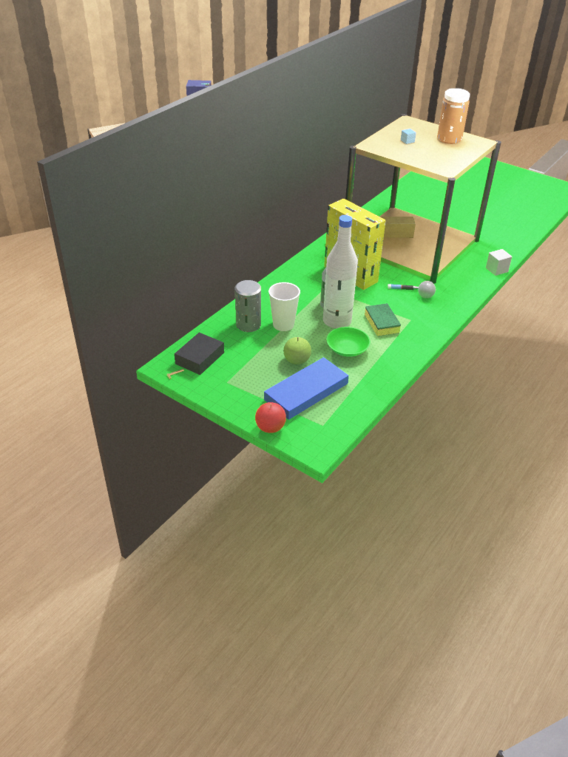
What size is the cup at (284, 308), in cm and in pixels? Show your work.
Actual span ≈ 12.3 cm
Edges: (284, 282), (284, 330)
Span in pixels = 330 - 282 = 48 px
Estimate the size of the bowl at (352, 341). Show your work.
Actual span ≈ 10.7 cm
Edges: (327, 341), (370, 341)
Span in pixels = 370 - 327 = 43 px
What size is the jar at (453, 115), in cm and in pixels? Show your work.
Actual span ≈ 14.0 cm
Edges: (449, 143), (458, 89)
Span in pixels = sqrt((458 - 449)^2 + (143 - 89)^2) = 55 px
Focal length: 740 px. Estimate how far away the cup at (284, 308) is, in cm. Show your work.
Depth = focal length * actual span / span in pixels = 740 * 12.3 / 48 = 189.6 cm
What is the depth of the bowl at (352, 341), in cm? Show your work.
Depth = focal length * actual span / span in pixels = 740 * 10.7 / 43 = 184.1 cm
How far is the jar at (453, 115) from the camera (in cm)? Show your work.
Depth = focal length * actual span / span in pixels = 740 * 14.0 / 55 = 188.4 cm
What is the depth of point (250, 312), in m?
1.86
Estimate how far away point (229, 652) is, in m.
2.24
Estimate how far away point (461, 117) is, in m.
1.99
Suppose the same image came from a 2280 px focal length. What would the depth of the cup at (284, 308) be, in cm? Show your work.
Depth = focal length * actual span / span in pixels = 2280 * 12.3 / 48 = 584.2 cm
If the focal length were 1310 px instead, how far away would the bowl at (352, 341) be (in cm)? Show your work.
Depth = focal length * actual span / span in pixels = 1310 * 10.7 / 43 = 326.0 cm
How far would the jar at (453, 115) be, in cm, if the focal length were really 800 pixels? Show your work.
Depth = focal length * actual span / span in pixels = 800 * 14.0 / 55 = 203.6 cm
